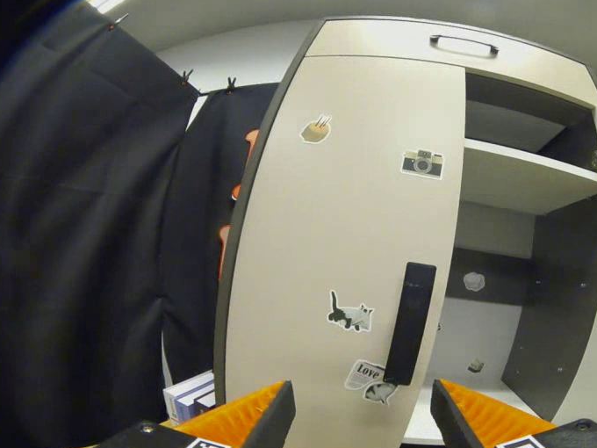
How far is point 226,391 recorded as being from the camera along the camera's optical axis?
0.33 metres

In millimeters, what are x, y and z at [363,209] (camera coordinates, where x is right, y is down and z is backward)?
(72, -19, -307)

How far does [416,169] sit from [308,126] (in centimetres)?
15.5

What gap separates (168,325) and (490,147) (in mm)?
1141

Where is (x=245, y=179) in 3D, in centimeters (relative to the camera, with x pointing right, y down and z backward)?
(-7.1, -6.6, -36.2)

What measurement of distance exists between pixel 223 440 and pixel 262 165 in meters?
0.34

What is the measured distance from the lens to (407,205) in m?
0.29

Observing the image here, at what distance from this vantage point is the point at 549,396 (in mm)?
234

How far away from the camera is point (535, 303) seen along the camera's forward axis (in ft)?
1.29

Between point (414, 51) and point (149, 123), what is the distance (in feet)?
2.89

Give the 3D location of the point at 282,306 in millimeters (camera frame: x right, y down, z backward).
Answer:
(-22, 108, -318)

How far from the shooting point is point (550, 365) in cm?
26.9

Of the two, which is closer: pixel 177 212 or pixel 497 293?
pixel 497 293

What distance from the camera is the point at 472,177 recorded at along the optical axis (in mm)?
380

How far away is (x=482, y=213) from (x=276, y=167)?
0.45 meters

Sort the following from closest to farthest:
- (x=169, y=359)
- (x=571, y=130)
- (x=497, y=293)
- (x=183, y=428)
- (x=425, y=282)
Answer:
(x=183, y=428)
(x=425, y=282)
(x=571, y=130)
(x=497, y=293)
(x=169, y=359)

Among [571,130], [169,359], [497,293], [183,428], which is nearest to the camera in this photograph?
[183,428]

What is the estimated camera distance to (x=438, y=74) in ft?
1.03

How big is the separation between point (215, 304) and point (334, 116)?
82.6 cm

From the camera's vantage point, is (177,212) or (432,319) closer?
(432,319)

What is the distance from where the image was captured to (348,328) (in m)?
0.29

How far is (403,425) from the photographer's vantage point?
9.62 inches

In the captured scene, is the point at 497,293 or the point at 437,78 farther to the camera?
the point at 497,293
